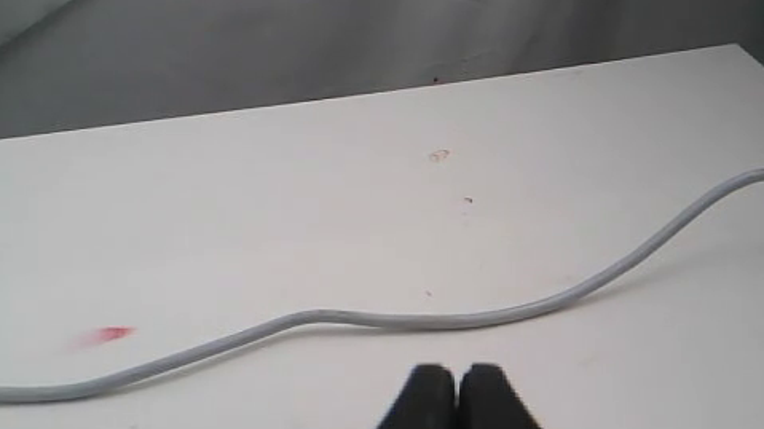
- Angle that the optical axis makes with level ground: 31°
